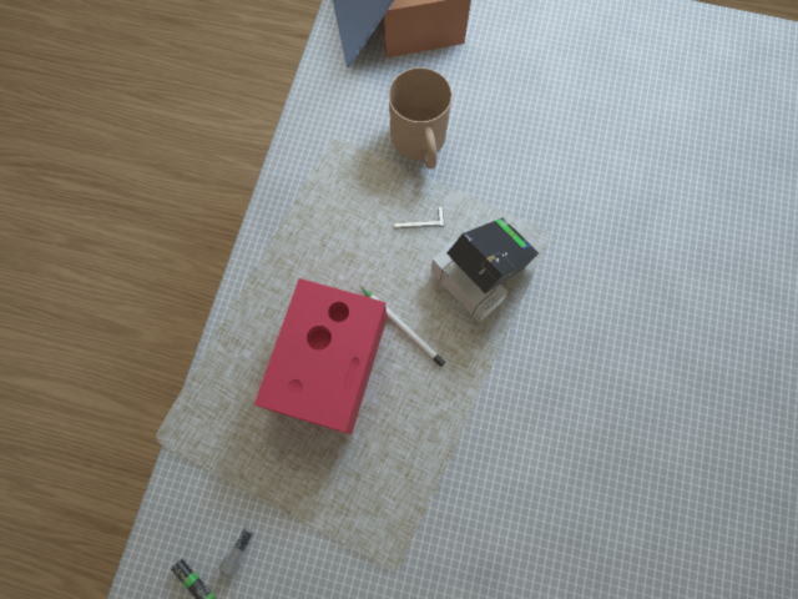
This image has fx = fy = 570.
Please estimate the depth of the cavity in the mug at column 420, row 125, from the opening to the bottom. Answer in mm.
73 mm

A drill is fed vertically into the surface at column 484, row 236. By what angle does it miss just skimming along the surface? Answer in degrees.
46 deg

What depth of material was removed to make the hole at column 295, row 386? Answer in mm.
3 mm

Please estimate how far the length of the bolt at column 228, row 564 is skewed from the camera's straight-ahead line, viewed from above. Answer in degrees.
28 deg

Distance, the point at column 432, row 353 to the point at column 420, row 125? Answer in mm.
252 mm

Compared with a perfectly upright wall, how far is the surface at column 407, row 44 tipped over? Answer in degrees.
0 deg

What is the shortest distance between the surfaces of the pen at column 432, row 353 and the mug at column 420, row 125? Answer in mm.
158 mm

